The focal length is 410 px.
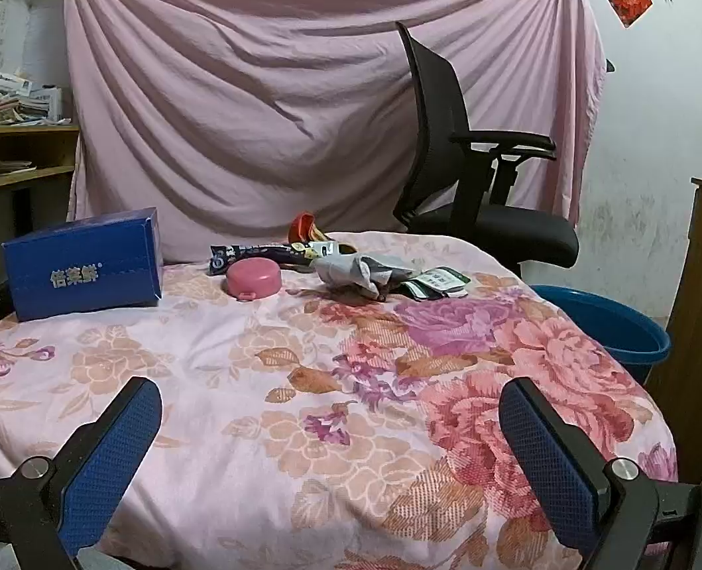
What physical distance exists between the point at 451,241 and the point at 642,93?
1611 millimetres

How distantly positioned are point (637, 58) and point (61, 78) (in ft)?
7.749

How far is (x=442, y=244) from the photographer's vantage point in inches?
22.90

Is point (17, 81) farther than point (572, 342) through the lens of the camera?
Yes

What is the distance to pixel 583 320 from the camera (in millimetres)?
634

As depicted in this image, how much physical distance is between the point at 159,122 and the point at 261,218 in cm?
45.7

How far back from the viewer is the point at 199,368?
26.8 cm

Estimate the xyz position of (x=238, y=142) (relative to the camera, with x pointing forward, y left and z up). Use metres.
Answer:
(1.166, 0.344, 0.437)

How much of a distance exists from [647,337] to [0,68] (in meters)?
1.911

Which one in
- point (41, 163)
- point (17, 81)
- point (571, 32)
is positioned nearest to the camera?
point (17, 81)

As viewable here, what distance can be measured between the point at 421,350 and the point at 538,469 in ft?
0.724

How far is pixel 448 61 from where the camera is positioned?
1175mm

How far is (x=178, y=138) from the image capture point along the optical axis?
1137mm

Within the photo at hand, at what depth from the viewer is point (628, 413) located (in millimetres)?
218

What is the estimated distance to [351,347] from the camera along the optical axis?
1.011 ft

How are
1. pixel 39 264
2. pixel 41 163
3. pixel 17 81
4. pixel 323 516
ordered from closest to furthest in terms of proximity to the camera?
1. pixel 323 516
2. pixel 39 264
3. pixel 17 81
4. pixel 41 163

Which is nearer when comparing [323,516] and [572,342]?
[323,516]

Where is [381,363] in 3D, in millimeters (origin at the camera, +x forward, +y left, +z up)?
(288, -22, -56)

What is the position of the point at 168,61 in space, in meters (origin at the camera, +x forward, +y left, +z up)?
(1.049, 0.570, 0.700)

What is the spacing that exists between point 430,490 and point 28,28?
180.8 centimetres

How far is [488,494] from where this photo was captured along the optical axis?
181 millimetres

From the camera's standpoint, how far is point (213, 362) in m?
0.278
